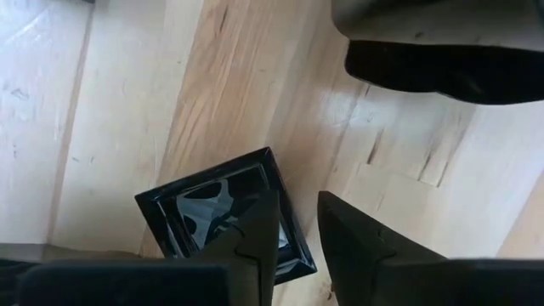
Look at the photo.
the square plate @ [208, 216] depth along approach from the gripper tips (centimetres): 1.3
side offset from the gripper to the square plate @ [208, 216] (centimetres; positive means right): -4.0
